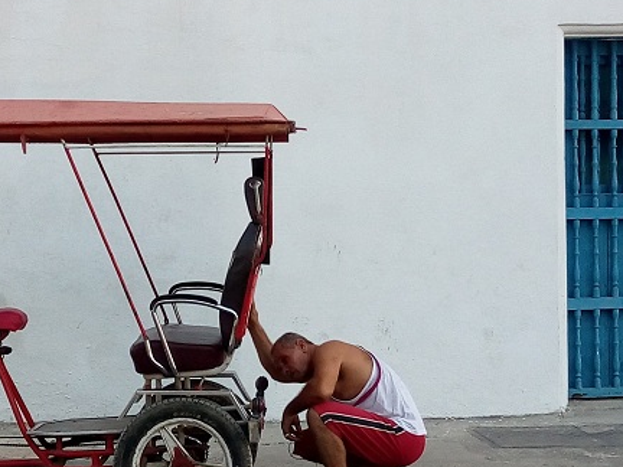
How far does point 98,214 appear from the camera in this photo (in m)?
7.66

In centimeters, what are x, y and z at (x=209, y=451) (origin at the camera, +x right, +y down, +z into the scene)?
(-47, 100, 598)

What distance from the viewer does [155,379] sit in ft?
19.7

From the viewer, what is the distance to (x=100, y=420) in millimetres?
6193

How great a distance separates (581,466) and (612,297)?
1.59m

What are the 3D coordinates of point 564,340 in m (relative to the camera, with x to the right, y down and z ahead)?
(1.56, 0.66, 8.09)

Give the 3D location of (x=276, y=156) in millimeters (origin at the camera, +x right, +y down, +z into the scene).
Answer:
(-212, -464, 7773)

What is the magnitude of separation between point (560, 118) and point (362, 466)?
2800 millimetres

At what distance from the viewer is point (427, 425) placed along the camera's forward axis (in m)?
7.88

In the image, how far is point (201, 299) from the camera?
20.5 feet

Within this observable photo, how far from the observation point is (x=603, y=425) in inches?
308

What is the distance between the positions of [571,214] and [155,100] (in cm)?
269

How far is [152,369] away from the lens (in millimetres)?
5961

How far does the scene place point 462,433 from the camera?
7730 millimetres

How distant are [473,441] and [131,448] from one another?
2460mm

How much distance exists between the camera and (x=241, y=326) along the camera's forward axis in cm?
596

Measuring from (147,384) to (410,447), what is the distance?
4.15 feet

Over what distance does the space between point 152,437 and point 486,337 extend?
9.24 ft
